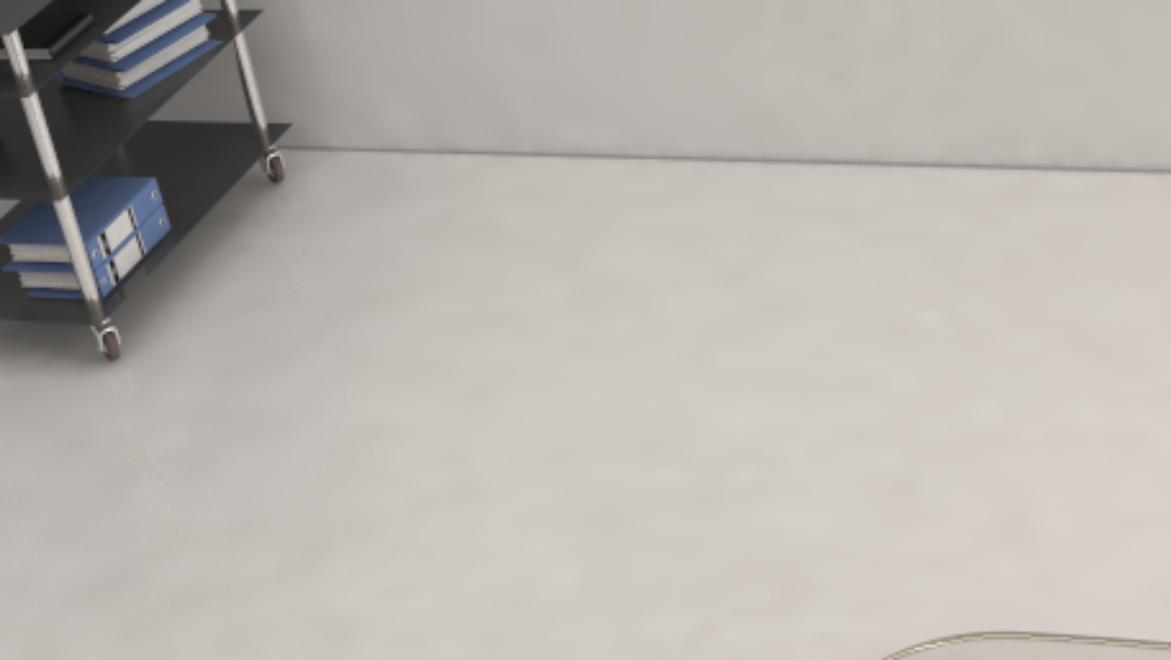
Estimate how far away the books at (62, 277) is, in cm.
538.7
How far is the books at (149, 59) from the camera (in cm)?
553.6
